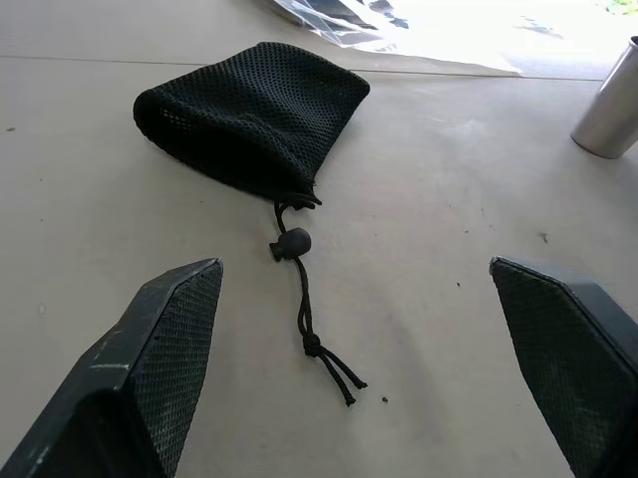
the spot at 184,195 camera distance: 19.1 cm
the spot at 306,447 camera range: 12.3 cm
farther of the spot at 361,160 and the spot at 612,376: the spot at 361,160
